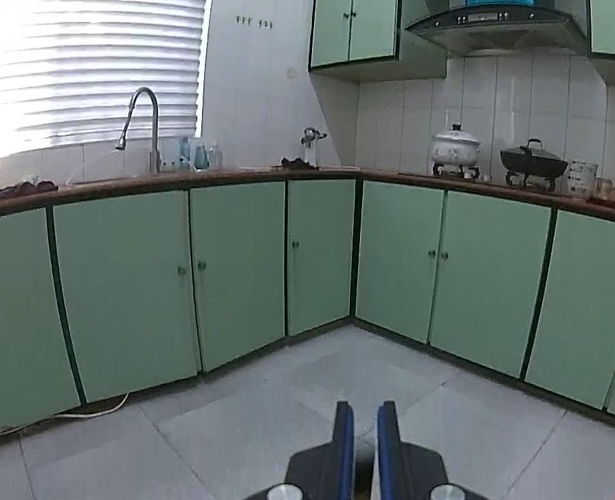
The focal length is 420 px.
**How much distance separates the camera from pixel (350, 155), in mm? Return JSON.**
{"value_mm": 2716}

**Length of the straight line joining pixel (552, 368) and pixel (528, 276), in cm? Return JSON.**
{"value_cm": 36.9}

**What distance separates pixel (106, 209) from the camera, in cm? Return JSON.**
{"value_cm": 124.6}

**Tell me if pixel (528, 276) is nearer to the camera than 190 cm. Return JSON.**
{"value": true}

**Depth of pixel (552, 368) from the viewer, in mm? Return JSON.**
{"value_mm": 1359}

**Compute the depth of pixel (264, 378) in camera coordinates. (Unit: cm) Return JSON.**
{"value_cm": 162.2}

